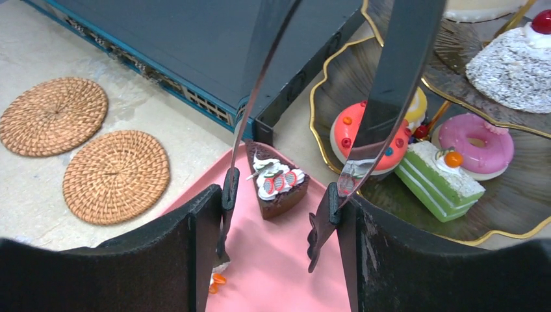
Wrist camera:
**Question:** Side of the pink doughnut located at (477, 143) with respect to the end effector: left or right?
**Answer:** It's right for the pink doughnut located at (477, 143).

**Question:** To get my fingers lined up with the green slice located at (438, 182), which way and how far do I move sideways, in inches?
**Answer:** Estimate: 5.1 inches right.

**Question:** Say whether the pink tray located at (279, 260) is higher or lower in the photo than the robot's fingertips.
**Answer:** The pink tray located at (279, 260) is lower in the photo.

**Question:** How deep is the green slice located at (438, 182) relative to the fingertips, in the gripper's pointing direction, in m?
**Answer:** About 0.045 meters along the axis.

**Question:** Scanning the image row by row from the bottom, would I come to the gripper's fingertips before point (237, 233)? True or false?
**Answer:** False.

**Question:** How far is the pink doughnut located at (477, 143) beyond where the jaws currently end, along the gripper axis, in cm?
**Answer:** About 9.2 centimeters along the axis.

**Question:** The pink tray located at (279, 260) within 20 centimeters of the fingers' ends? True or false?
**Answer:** true

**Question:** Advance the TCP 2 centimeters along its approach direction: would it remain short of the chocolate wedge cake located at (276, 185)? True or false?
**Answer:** true

